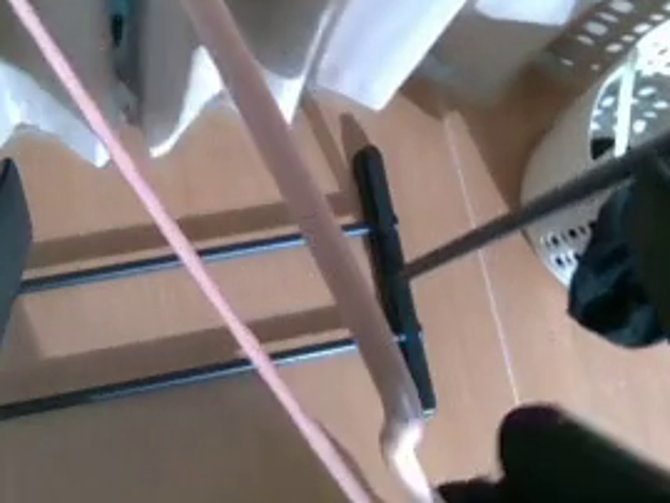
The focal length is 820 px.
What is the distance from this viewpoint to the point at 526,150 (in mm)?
1314

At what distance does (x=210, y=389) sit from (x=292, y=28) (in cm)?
52.6

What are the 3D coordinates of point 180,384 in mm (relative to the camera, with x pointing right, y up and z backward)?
(-218, -185, -1134)

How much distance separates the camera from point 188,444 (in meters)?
1.129

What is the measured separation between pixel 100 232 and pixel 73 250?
46 mm

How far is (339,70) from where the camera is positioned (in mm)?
1155

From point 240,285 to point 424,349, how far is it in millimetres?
282

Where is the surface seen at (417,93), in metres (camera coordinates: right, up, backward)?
(0.127, 0.252, -1.294)

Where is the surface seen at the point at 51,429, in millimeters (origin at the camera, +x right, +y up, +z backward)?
(-389, -243, -1095)

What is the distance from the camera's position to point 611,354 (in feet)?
4.217

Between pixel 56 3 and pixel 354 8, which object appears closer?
pixel 56 3

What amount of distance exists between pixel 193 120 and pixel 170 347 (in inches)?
13.37

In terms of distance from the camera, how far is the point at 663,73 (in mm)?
1214

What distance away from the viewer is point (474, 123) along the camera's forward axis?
130.7 cm

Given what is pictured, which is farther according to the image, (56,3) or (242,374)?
(242,374)

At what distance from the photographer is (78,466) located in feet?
3.589

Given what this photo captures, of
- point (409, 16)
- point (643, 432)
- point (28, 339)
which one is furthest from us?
point (643, 432)

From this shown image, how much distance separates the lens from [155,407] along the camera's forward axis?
44.43 inches

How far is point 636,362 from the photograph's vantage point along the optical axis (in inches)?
50.88

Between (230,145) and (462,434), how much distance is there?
1.789 ft

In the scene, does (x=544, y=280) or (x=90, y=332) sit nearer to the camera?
(x=90, y=332)

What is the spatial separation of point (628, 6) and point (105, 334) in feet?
2.758

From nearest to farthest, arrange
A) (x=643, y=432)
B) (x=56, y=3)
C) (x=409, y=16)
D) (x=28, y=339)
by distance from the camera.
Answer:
(x=56, y=3) → (x=409, y=16) → (x=28, y=339) → (x=643, y=432)
